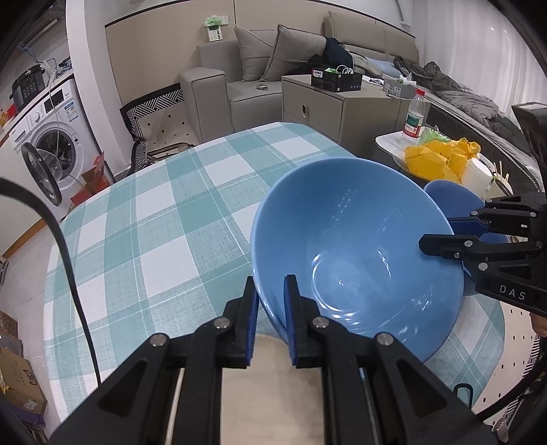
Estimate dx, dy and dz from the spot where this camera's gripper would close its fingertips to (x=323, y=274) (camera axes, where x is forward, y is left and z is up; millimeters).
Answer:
(63, -49, -10)

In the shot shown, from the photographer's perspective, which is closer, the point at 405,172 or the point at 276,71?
the point at 405,172

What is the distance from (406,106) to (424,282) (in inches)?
37.71

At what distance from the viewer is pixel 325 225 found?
0.641 feet

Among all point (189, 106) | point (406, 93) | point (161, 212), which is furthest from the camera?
point (189, 106)

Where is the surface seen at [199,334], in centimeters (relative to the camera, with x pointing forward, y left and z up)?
(6.9, 2.8, -4.1)

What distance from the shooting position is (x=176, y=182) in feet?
1.191

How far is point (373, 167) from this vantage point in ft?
0.552

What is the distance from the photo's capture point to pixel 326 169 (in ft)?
0.559

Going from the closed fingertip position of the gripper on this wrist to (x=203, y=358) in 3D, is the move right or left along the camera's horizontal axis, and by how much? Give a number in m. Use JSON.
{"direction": "left", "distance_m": 0.022}

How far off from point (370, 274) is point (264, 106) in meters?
1.138

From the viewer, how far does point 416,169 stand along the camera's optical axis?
48.5cm

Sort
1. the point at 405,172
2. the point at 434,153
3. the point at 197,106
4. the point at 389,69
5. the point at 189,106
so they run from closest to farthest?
1. the point at 434,153
2. the point at 405,172
3. the point at 197,106
4. the point at 189,106
5. the point at 389,69

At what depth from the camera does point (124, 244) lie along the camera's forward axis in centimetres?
27.3

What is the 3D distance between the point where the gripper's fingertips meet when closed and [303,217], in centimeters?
7.0

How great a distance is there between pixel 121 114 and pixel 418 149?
1.841 meters

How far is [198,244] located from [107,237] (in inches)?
7.43

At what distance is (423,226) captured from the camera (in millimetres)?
157

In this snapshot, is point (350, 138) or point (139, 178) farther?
point (350, 138)

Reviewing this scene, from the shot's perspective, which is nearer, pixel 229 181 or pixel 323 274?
pixel 323 274

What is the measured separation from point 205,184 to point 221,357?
32.8cm

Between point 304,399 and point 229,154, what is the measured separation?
1.390 ft

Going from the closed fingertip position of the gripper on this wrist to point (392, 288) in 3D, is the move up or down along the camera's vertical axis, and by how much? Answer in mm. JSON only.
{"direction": "down", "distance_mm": 23}

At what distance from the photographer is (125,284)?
23.0 centimetres

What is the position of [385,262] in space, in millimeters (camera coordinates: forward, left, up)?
(185, -113, -34)

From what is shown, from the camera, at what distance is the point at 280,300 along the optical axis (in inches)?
5.10

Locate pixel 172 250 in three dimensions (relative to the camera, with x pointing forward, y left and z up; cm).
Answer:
(26.5, 13.7, -3.2)
